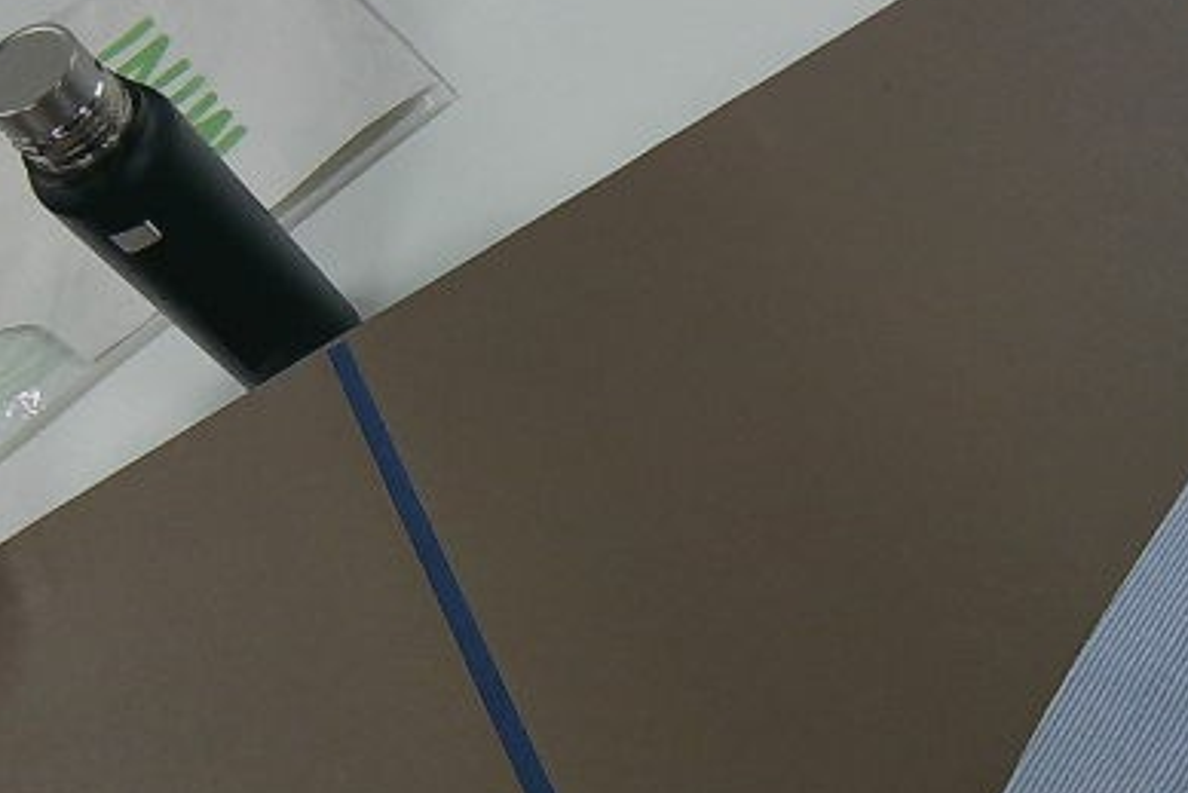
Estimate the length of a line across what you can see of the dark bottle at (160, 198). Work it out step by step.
Real span ~ 7.0 cm
Opposite edges: (99, 255), (212, 152)
Span in the image = sqrt((212 - 99)**2 + (255 - 152)**2) = 153 px
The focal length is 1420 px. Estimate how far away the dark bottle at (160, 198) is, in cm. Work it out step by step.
Depth = focal length * real span / span in the image = 1420 * 7.0 / 153 = 65.0 cm
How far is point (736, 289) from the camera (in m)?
0.595
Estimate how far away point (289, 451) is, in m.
0.616
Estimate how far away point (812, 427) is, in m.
0.557
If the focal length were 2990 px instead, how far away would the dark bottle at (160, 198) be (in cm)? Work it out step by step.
Depth = focal length * real span / span in the image = 2990 * 7.0 / 153 = 136.8 cm
